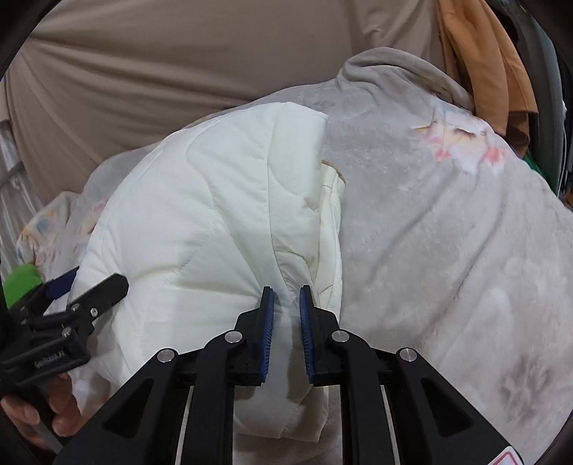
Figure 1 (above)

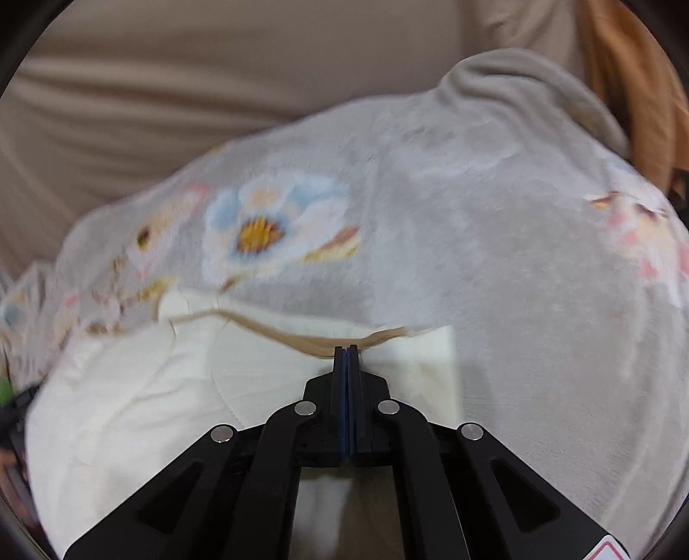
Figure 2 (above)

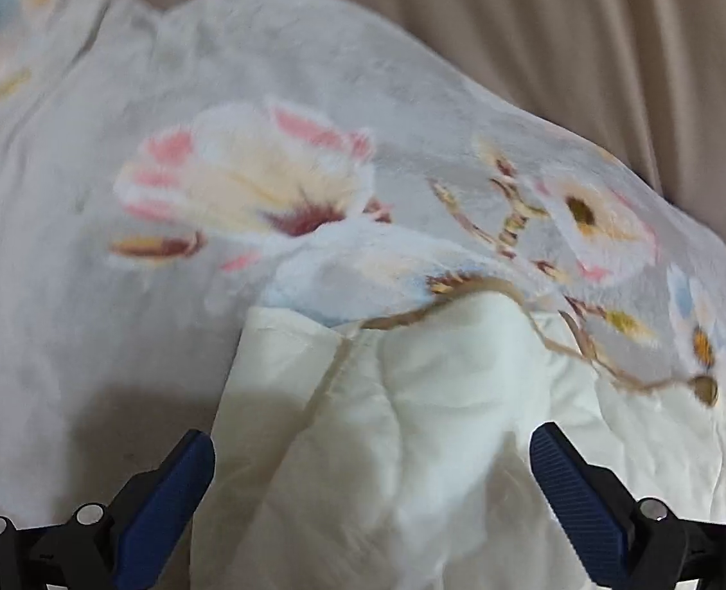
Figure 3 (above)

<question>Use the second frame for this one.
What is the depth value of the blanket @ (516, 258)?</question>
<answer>Roughly 182 millimetres from the viewpoint.</answer>
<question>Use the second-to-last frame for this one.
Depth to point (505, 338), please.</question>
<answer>148 millimetres or so.</answer>
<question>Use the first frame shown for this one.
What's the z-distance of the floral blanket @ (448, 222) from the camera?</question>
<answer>Around 186 millimetres.</answer>
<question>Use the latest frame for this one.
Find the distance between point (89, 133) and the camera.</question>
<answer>235 millimetres, roughly.</answer>
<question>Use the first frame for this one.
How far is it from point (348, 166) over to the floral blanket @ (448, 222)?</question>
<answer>approx 159 millimetres</answer>
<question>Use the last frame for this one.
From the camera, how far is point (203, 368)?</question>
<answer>I'd say 163 millimetres.</answer>
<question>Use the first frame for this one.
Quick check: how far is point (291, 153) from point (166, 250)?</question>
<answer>Just about 112 millimetres.</answer>
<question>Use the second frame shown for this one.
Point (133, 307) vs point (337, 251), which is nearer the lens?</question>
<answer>Point (337, 251) sits closer.</answer>
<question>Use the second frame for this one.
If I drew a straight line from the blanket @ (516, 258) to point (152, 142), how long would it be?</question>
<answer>Around 601 millimetres, point to point.</answer>
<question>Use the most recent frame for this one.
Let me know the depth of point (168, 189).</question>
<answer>Depth: 230 millimetres.</answer>
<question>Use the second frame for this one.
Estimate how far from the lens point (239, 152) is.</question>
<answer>I'd estimate 378 millimetres.</answer>
